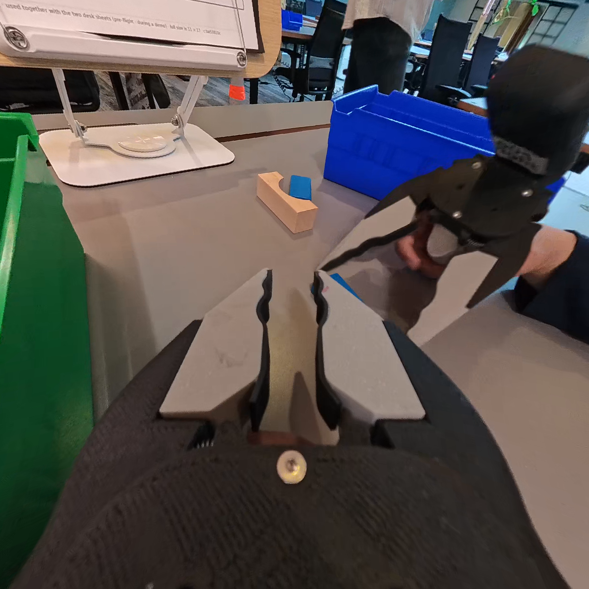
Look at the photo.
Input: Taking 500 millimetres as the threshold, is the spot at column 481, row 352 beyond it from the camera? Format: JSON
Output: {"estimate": false}
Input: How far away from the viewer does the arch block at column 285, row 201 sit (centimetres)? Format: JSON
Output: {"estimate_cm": 28.4}
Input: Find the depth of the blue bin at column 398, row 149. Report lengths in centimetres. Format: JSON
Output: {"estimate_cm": 32.0}
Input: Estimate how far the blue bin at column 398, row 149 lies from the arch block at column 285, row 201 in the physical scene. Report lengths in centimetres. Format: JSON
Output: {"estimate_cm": 16.9}
